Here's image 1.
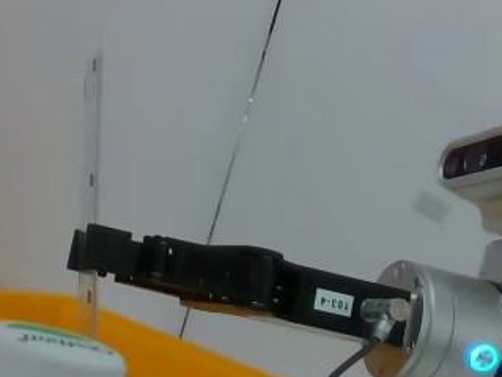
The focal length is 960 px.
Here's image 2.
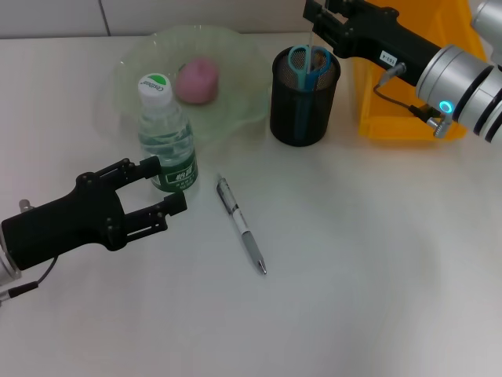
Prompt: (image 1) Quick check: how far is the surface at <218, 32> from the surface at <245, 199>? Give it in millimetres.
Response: 178 mm

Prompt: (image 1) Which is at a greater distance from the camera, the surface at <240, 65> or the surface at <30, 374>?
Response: the surface at <240, 65>

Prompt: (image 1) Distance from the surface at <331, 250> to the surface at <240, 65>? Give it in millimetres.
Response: 198 mm

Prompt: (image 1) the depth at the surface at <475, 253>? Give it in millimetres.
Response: 885 mm

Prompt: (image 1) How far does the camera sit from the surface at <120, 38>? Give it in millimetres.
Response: 724 mm

